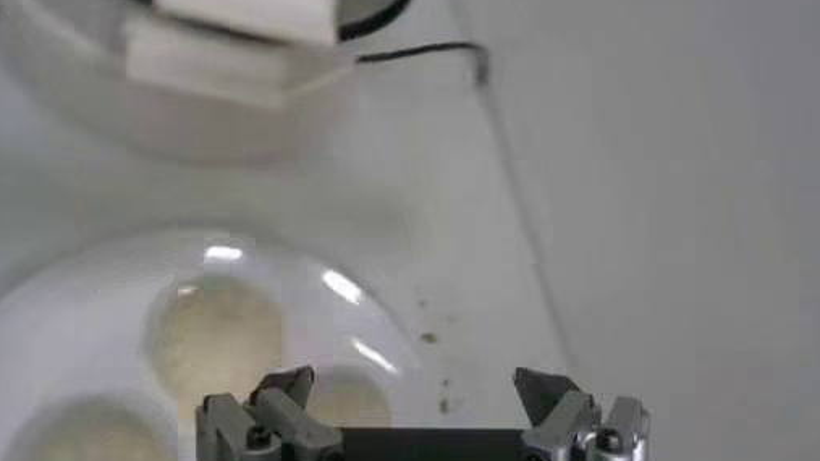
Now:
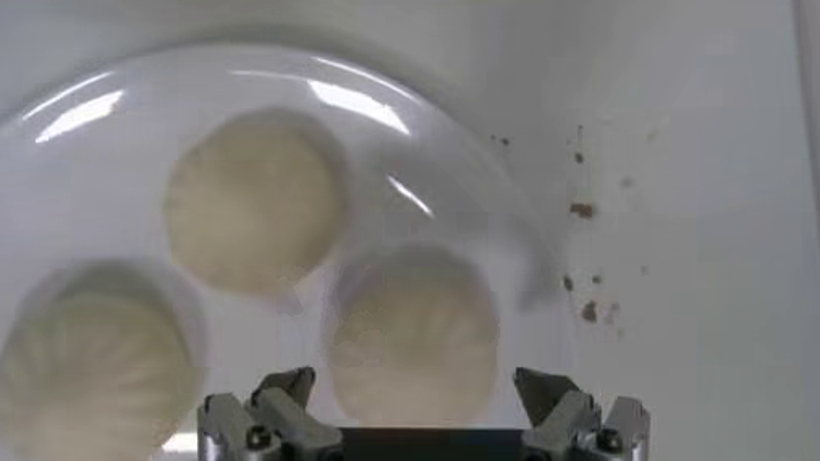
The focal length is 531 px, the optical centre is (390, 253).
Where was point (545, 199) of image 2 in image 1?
[410, 332]
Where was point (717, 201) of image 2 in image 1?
[510, 333]
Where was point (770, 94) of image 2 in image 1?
[531, 269]
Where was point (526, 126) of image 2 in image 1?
[395, 285]
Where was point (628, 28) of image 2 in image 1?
[450, 227]
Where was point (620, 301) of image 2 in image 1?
[460, 399]
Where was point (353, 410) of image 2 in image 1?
out of view
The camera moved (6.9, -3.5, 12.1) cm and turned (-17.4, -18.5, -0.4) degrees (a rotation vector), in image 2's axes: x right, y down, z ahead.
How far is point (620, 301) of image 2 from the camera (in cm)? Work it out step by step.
Match in image 1: (460, 399)
Lens distortion: small
Corrected for the turn = (460, 399) rotated by (17.4, 18.5, 0.4) degrees = (643, 240)
Parallax in y = 240 - 301 = -61 px
Pixels from centre = 240 - 253 = -13 px
Depth = (focal length * move down - pixels from centre * move ahead) / parallax = (531 * (-3.5) - (-13) * 12.1) / (-61) = (-1858.5 - (-157.3)) / (-61) = -1701.2 / (-61) = 27.9 cm
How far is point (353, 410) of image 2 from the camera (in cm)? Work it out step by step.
Match in image 1: out of view, so can't triangulate
Estimated depth ~ 26.6 cm
